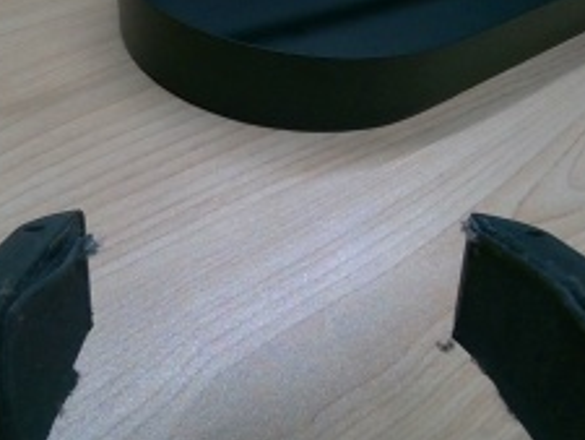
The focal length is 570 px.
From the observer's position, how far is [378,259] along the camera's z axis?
0.171 m

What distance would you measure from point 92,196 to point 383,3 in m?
0.172

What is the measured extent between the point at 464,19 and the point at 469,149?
9.2 centimetres

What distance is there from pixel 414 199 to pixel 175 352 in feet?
0.307

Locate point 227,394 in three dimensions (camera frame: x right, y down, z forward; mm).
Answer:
(-16, 42, 136)

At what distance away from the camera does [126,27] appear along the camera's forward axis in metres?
0.213

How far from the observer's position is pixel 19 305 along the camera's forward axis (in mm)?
67

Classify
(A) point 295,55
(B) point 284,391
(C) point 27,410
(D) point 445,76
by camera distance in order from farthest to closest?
(D) point 445,76 → (A) point 295,55 → (B) point 284,391 → (C) point 27,410

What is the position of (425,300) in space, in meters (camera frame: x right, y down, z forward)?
(0.036, 0.023, 0.164)

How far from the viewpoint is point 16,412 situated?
68mm

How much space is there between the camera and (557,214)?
7.65 inches

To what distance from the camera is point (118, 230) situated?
0.163 metres

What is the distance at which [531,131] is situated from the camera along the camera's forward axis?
0.731 ft

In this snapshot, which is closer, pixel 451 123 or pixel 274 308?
pixel 274 308

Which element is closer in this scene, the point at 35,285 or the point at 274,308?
the point at 35,285

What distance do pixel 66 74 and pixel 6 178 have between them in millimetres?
57

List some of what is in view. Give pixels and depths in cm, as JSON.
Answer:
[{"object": "tray", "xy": [295, 100], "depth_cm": 19.4}]

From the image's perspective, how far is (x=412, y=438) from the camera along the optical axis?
0.137 meters
